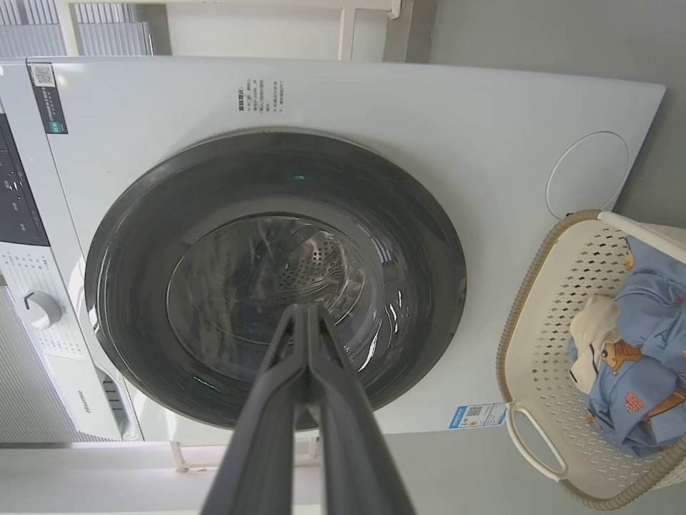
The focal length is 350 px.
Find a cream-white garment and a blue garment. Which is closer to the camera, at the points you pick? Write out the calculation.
Cream-white garment: pixel (593, 331), depth: about 38.8 cm
Blue garment: pixel (676, 326), depth: about 28.7 cm
Depths: 28.7 < 38.8
Closer to the camera: blue garment
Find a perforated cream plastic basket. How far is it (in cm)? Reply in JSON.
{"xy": [577, 270], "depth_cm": 41.1}
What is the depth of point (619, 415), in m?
0.360
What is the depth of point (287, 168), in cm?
35.0
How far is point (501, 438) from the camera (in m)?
0.704
